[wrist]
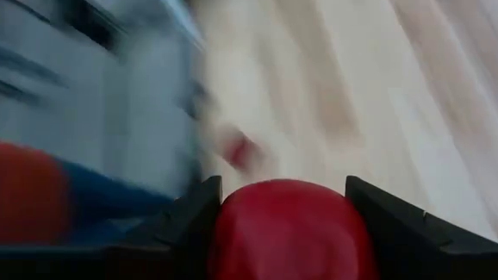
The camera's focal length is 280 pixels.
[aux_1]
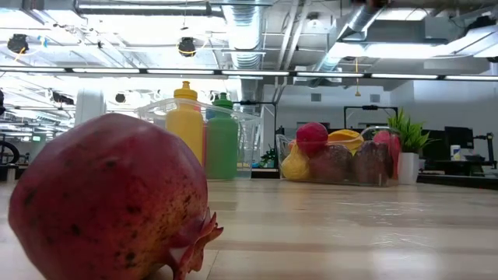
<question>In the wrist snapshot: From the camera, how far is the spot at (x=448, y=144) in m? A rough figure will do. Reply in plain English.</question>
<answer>Roughly 0.27 meters.</answer>
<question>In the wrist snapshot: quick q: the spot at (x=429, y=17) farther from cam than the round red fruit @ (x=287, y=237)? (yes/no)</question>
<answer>Yes.</answer>
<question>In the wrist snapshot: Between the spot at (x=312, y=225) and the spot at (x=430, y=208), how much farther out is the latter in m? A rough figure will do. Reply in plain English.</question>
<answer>The spot at (x=430, y=208) sits 0.19 meters further back.</answer>
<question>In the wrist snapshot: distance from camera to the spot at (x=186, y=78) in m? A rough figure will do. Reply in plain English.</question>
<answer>The camera is 0.49 meters from the spot at (x=186, y=78).</answer>
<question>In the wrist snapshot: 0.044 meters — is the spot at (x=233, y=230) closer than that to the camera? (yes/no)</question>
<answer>No.</answer>
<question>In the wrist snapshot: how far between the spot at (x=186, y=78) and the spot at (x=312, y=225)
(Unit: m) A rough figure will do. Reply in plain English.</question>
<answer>About 0.45 meters, straight-line.</answer>
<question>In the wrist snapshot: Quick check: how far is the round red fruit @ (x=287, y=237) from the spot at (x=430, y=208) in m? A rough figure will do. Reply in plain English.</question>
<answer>roughly 0.26 meters</answer>
